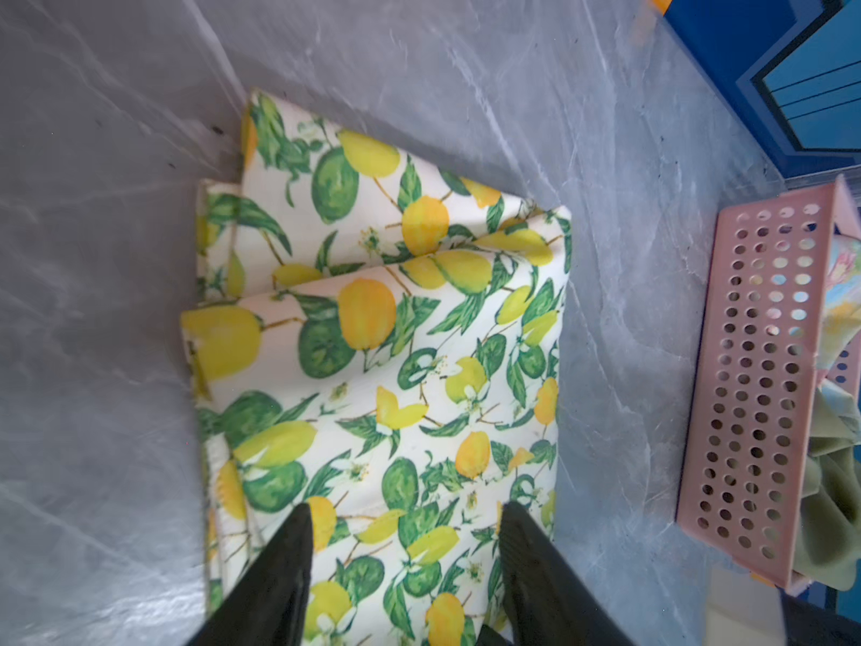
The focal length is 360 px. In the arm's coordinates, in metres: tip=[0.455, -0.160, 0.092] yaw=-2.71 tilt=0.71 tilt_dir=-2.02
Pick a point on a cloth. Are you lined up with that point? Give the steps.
Cloth: at (369, 332)
Where the gripper would land, going straight down: (329, 454)
Error right in the image ≈ 0.006 m
Error up in the image ≈ 0.044 m
Image right, in the arm's axes = (cos(yaw), sin(yaw)) = (cos(-2.71), sin(-2.71)) = (-0.908, -0.418)
Image up, in the arm's axes = (-sin(yaw), cos(yaw)) = (0.418, -0.908)
Move = error right · image right + error up · image up = 0.006 · (-0.908, -0.418) + 0.044 · (0.418, -0.908) = (0.013, -0.042) m
New position = tip + move = (0.455, -0.160) + (0.013, -0.042) = (0.468, -0.202) m
Length of the move = √(0.013² + (-0.042)²) = 0.044 m
Lined up (within 0.02 m)? 0.044 ≥ 0.02, so no
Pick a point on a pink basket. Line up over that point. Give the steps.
Pink basket: at (757, 380)
Where the gripper would land, going straight down: (329, 454)
Error right in the image ≈ 0.393 m
Error up in the image ≈ -0.012 m (measured in the arm's xy plane; from this camera angle, the point appears above the landing spot)
Image right, in the arm's axes = (cos(yaw), sin(yaw)) = (cos(-2.71), sin(-2.71)) = (-0.908, -0.418)
Image up, in the arm's axes = (-sin(yaw), cos(yaw)) = (0.418, -0.908)
Move = error right · image right + error up · image up = 0.393 · (-0.908, -0.418) + (-0.012) · (0.418, -0.908) = (-0.362, -0.153) m
New position = tip + move = (0.455, -0.160) + (-0.362, -0.153) = (0.093, -0.313) m
Length of the move = √((-0.362)² + (-0.153)²) = 0.393 m
Lined up before the move (within 0.02 m)? 0.393 ≥ 0.02, so no
